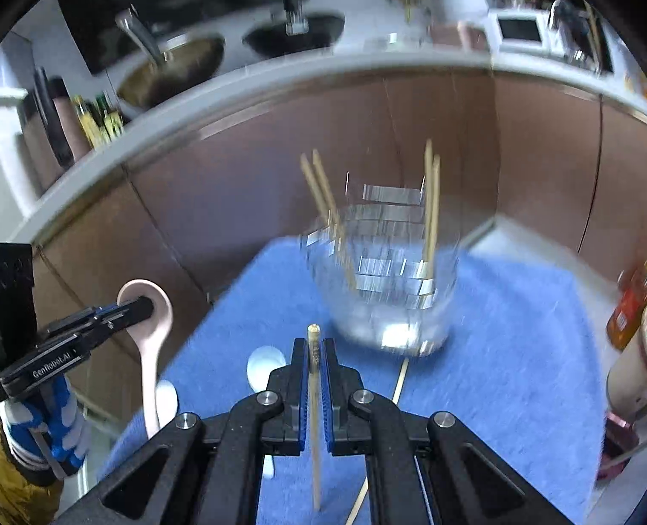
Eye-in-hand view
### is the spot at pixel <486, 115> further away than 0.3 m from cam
yes

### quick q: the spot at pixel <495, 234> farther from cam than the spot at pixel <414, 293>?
yes

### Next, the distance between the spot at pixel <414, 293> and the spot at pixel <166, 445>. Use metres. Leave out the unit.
0.213

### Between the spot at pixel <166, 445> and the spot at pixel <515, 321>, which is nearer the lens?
spot at pixel <166, 445>

